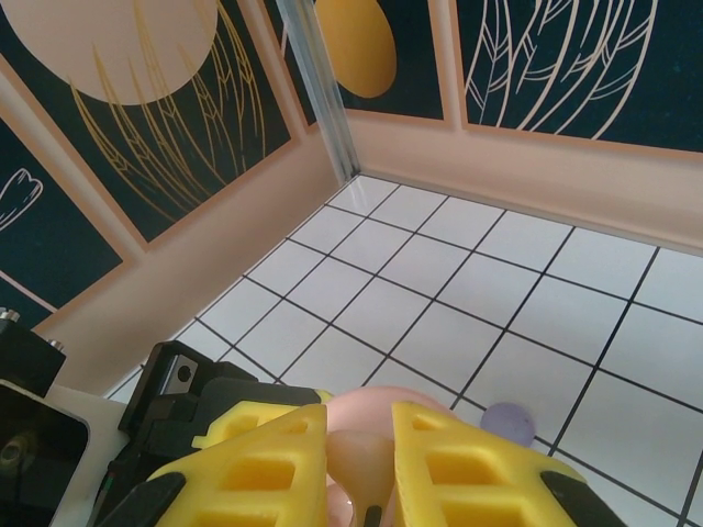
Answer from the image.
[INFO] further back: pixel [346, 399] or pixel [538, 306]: pixel [538, 306]
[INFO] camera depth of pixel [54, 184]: 21.3 in
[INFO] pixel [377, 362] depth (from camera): 20.5 in
